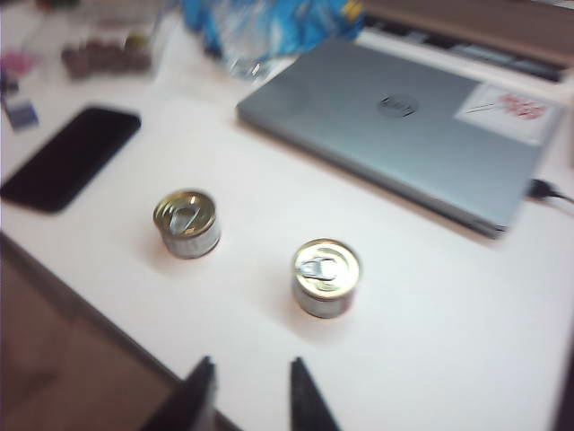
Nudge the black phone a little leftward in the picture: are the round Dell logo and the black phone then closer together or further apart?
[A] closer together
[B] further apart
[B] further apart
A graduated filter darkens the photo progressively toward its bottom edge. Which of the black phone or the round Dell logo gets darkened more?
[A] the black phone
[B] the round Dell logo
[A] the black phone
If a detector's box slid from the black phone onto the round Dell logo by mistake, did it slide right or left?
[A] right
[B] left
[A] right
